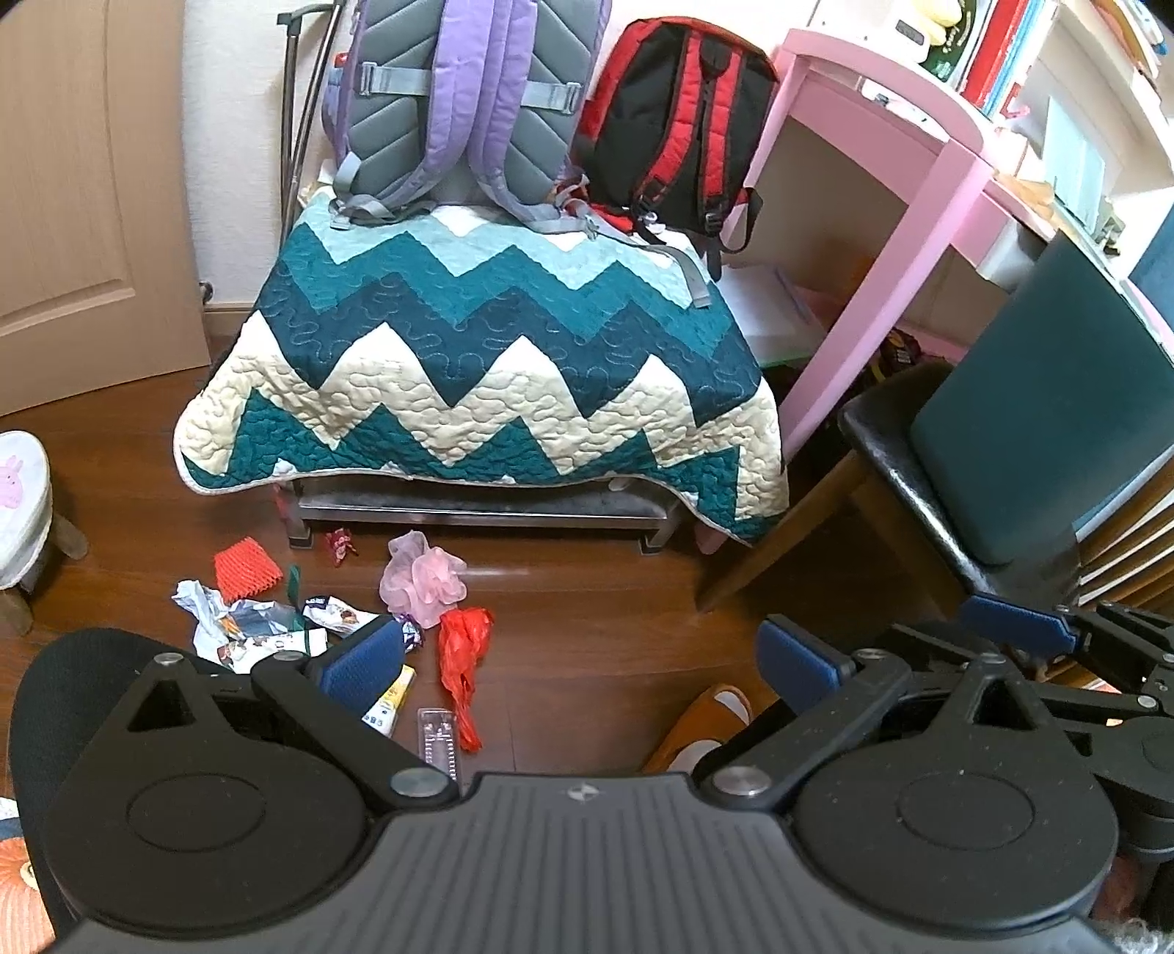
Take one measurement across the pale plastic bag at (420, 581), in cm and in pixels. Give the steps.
Physical span ≈ 10.4 cm
Endpoints: (389, 561), (454, 605)
Span in the image = √((454 - 389)² + (605 - 561)²) = 78 px
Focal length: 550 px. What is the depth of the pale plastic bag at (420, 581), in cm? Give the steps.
Distance = focal length × physical span / span in the image = 550 × 10.4 / 78 = 73.3 cm
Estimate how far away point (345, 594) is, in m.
0.718
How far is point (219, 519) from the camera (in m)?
0.722
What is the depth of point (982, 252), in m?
0.411
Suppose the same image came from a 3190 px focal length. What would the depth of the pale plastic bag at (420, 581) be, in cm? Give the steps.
Distance = focal length × physical span / span in the image = 3190 × 10.4 / 78 = 425.3 cm
